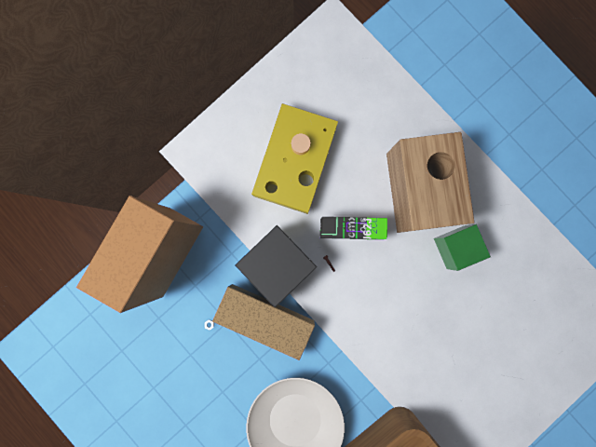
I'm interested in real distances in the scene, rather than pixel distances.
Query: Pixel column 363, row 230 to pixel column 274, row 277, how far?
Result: 11 cm
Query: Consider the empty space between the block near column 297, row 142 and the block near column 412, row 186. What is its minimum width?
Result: 7 cm
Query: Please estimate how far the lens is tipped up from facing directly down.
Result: 3°
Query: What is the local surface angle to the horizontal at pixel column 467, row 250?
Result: 0°
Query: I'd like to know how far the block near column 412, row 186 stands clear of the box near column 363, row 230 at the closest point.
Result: 2 cm
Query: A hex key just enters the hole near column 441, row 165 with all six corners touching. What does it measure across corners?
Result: 3 cm
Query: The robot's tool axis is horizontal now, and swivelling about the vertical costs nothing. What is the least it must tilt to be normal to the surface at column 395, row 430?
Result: 0°
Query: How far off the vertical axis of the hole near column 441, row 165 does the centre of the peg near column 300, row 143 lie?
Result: 15 cm
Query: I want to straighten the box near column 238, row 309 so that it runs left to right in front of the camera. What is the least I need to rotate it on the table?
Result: 24°
